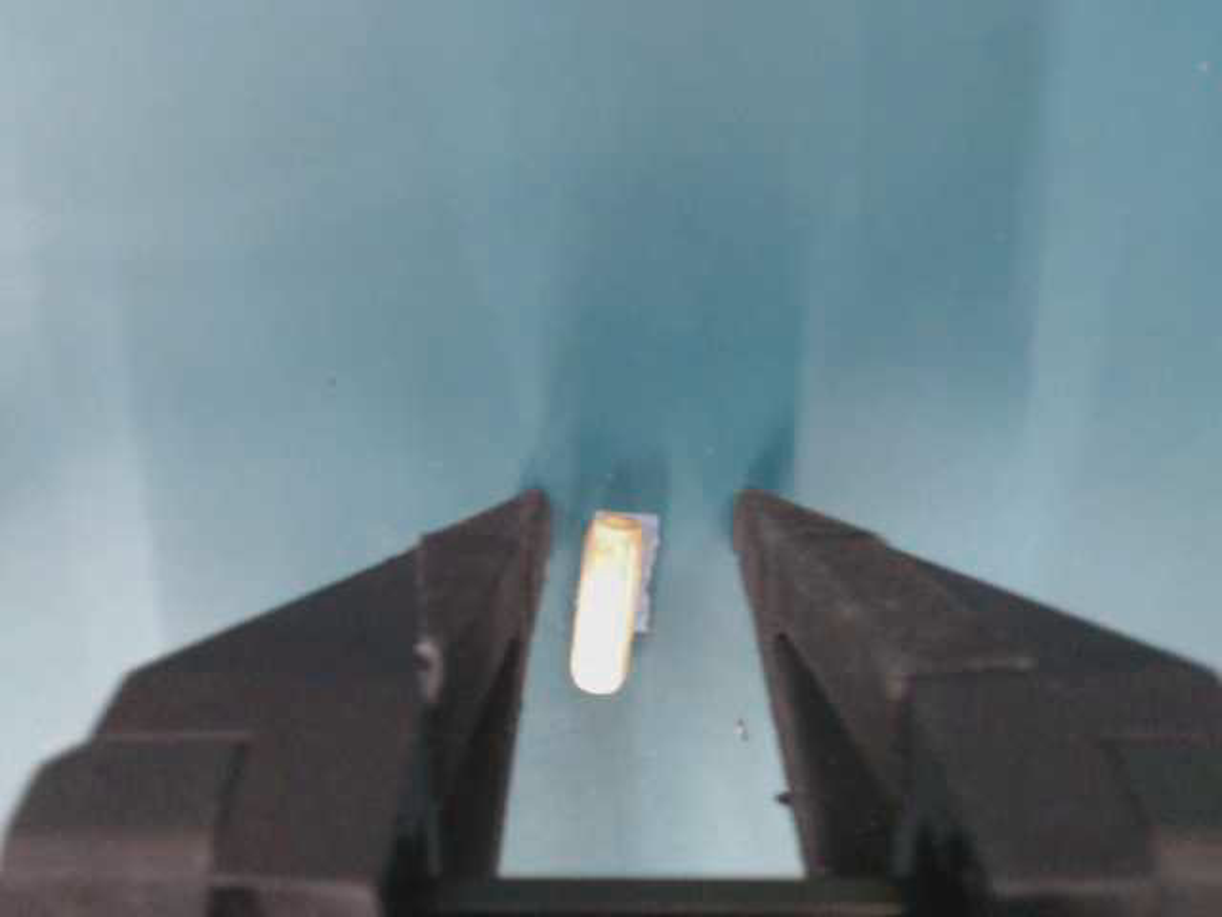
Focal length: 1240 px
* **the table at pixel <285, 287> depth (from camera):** 6.3 in.
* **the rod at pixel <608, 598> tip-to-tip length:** 1.0 in.
